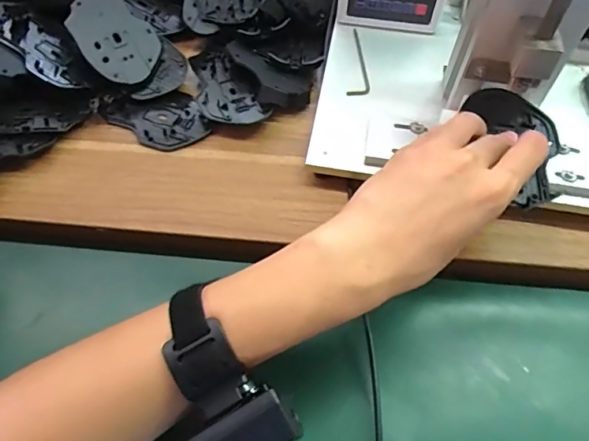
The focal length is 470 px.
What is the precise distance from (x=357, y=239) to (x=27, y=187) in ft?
0.963

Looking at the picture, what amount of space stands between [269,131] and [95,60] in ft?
0.622

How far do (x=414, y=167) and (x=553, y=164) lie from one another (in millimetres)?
174

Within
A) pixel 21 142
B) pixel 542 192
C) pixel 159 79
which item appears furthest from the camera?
pixel 159 79

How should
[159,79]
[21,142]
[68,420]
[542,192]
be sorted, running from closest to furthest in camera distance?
[68,420]
[542,192]
[21,142]
[159,79]

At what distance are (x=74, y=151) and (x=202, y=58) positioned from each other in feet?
0.573

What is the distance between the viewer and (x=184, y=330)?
271mm

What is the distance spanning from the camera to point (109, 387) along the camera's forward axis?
0.269 m

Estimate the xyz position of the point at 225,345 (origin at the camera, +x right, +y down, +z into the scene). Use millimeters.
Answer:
(-39, 69, 271)

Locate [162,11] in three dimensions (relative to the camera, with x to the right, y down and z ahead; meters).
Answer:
(-0.153, -0.242, 0.524)

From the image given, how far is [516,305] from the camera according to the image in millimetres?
392

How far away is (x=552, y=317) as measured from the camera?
15.26 inches

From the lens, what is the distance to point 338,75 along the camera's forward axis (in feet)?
1.544

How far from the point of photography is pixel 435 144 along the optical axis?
0.297 metres

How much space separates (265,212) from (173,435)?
0.184m

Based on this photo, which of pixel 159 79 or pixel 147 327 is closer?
pixel 147 327

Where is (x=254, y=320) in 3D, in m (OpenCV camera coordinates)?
(-0.023, 0.056, 0.272)

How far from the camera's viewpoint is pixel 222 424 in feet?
0.904

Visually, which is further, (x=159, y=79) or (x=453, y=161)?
(x=159, y=79)

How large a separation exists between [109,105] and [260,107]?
5.96 inches

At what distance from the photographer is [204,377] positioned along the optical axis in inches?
10.68

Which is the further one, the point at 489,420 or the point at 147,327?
the point at 489,420

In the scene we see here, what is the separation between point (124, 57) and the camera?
1.517 feet
